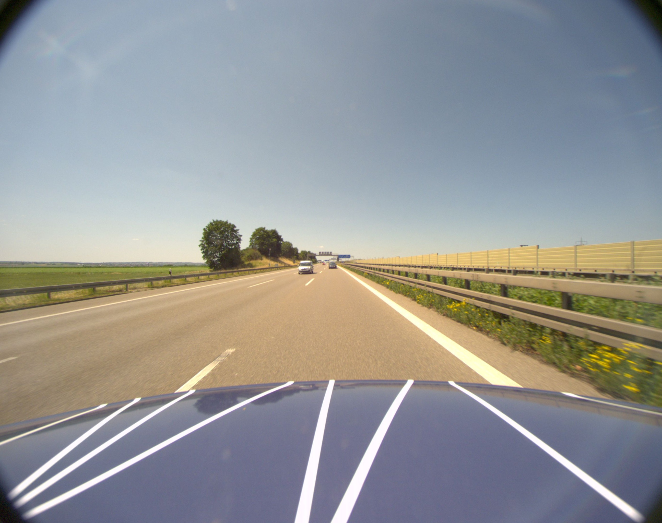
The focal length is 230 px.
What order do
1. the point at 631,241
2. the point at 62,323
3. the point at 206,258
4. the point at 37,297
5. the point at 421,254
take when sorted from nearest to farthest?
the point at 62,323 < the point at 37,297 < the point at 631,241 < the point at 206,258 < the point at 421,254

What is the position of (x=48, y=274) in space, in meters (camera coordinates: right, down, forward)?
(-62.56, 2.29, 51.28)

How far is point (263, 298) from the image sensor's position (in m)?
11.1

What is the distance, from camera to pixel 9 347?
5163mm

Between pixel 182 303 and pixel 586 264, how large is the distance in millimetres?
37883

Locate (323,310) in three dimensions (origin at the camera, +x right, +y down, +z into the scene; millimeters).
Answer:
(-308, 1588, 7951)

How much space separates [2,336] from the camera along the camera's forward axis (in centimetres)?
599

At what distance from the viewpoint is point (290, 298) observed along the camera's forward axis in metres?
10.8

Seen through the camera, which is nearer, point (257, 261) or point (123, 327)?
point (123, 327)

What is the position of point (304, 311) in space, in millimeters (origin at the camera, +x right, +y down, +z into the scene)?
(-948, 1614, 7871)

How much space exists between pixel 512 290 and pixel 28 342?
10609 mm

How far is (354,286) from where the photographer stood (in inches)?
581

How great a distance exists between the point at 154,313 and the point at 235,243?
53.2 meters

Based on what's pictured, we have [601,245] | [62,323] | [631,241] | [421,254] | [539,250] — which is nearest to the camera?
[62,323]

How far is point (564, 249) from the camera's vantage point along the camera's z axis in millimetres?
28027

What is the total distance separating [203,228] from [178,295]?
5043 centimetres

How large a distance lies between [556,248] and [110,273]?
86984 millimetres

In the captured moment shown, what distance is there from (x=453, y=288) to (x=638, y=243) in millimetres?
27460

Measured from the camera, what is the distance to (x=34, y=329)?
6688mm

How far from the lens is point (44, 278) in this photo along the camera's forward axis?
42247mm

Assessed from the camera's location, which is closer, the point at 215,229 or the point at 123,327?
the point at 123,327

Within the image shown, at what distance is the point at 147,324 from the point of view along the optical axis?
22.5 ft

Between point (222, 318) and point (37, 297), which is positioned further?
point (37, 297)
